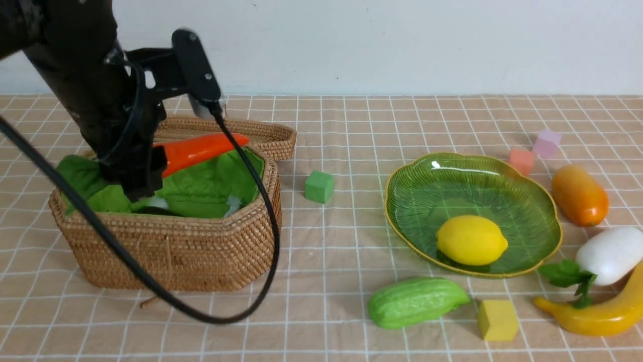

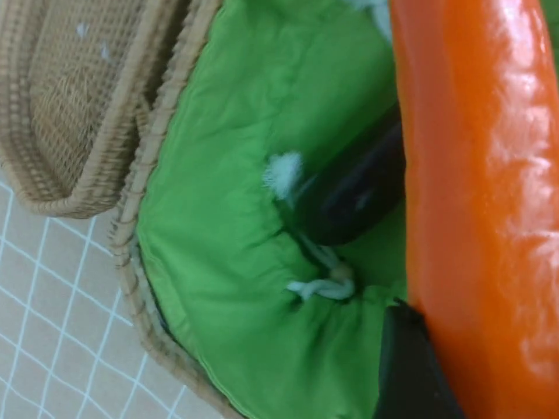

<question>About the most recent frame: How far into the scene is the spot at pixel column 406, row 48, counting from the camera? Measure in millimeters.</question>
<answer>Around 105 millimetres.</answer>
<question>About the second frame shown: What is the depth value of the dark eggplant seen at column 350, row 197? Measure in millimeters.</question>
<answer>Around 267 millimetres.</answer>
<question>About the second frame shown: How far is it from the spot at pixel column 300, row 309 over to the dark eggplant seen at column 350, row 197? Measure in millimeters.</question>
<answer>Around 71 millimetres.</answer>
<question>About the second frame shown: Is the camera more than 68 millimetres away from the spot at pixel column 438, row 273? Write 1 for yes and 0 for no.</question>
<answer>1</answer>
